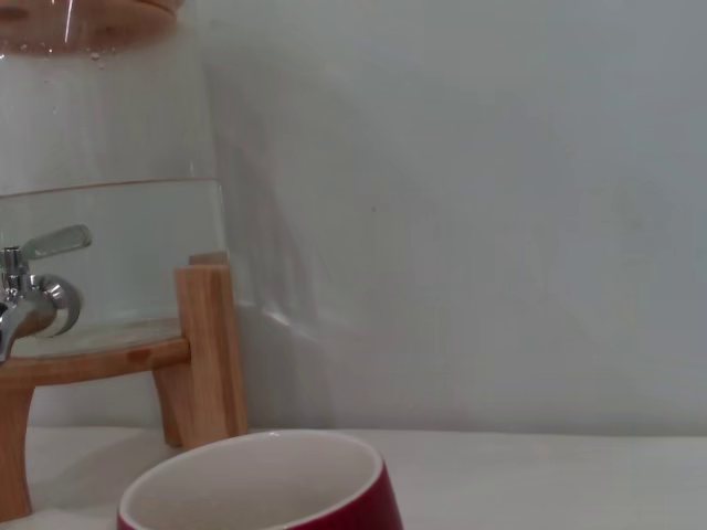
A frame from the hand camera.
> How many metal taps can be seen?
One tap
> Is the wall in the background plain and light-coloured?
Yes, the wall is plain and light-coloured.
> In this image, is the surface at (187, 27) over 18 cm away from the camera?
Yes.
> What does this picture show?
A dark red cup with a pale inside sits on a white surface near a clear drink dispenser on a wooden stand, against a plain light wall.
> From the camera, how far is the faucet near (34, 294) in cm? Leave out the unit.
33.6
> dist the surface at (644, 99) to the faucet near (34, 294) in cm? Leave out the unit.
36.4
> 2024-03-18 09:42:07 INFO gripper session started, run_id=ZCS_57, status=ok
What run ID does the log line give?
ZCS_57
